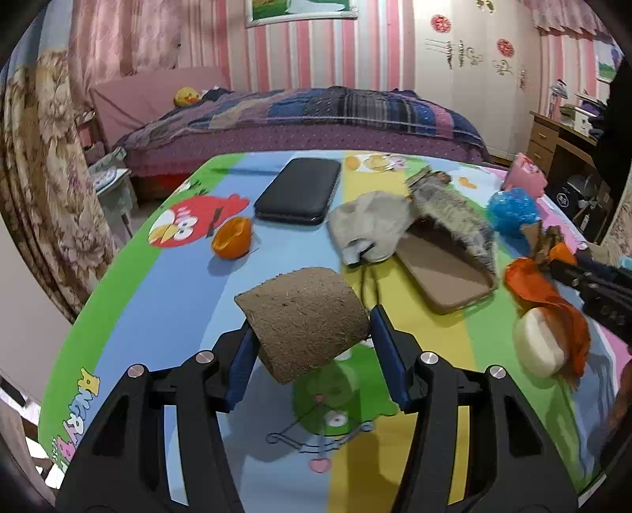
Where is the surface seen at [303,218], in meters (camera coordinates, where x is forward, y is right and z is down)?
(0.251, -0.013, -0.033)

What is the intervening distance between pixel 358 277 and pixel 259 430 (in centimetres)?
13.6

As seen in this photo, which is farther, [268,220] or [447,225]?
[268,220]

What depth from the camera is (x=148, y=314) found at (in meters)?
0.17

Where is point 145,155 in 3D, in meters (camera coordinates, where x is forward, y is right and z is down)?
(1.138, -1.040, -0.586)

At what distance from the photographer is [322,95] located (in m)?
1.10

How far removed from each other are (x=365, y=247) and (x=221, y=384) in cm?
15.3

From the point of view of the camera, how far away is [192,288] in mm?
191

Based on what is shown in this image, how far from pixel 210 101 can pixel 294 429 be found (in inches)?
100.10

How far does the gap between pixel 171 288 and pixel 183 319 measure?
40mm

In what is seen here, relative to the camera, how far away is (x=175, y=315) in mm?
168

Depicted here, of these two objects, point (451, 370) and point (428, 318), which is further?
point (428, 318)

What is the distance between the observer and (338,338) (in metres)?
0.11

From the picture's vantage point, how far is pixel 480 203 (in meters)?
0.29

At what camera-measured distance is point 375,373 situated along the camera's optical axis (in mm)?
134

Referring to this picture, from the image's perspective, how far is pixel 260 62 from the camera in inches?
90.84

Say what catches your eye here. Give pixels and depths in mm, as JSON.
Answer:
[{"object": "cartoon-print table", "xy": [166, 299], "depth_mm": 180}, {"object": "brown cardboard scrap", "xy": [303, 319], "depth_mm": 105}]

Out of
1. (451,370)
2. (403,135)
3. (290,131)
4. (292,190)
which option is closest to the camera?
(451,370)
